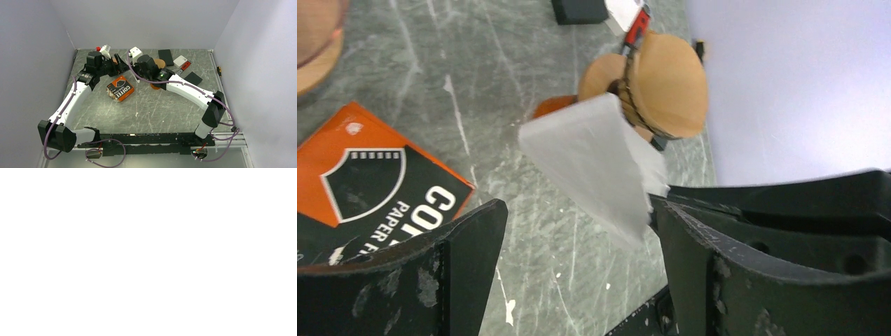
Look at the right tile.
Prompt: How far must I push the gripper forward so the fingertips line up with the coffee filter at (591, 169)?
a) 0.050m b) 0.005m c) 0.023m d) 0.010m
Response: c)

